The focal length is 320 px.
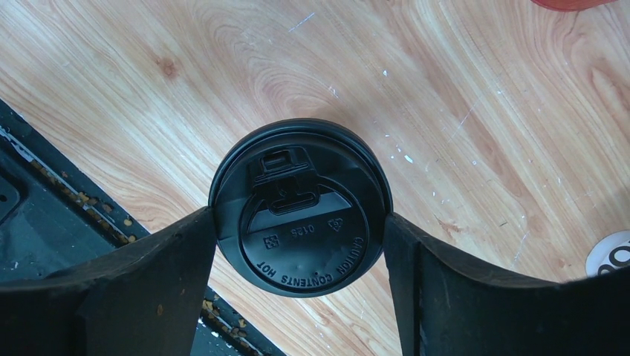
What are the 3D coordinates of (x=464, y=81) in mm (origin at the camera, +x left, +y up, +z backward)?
(-116, 72, -239)

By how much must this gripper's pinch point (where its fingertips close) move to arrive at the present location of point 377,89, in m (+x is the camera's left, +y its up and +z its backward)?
(-0.055, 0.084, -0.092)

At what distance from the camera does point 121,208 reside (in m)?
0.283

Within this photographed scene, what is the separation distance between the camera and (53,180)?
0.895ft

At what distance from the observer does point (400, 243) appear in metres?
0.114

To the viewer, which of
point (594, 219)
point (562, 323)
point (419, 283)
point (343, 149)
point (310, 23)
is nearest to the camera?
point (562, 323)

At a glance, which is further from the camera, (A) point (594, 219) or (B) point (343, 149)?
(A) point (594, 219)

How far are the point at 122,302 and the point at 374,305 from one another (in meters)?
0.266

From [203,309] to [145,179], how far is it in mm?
146

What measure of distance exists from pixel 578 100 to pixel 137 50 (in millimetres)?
337

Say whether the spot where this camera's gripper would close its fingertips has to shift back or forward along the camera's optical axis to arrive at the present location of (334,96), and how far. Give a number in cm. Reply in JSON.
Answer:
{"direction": "forward", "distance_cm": 9.4}

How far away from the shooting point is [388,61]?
9.26 inches

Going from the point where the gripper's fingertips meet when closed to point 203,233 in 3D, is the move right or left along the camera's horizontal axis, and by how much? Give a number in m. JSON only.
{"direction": "left", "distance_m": 0.037}

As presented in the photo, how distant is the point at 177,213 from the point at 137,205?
0.034 meters

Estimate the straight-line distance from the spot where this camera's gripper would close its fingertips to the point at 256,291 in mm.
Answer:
178

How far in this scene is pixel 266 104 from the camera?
0.804 feet

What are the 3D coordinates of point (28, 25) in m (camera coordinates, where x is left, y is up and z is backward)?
(0.204, 0.109, -0.228)

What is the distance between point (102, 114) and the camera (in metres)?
0.247

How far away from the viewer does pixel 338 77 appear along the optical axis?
0.783ft

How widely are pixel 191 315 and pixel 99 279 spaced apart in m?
0.056

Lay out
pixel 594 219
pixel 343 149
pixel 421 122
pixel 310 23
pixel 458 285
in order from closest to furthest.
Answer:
1. pixel 458 285
2. pixel 343 149
3. pixel 310 23
4. pixel 421 122
5. pixel 594 219

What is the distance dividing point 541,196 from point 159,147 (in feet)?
1.049

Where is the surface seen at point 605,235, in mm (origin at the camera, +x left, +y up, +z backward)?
(-259, -52, -279)

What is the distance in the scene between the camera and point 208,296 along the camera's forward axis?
1.054ft

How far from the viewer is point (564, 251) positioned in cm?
28.4

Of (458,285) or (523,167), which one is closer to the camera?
(458,285)

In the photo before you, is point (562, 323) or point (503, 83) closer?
point (562, 323)
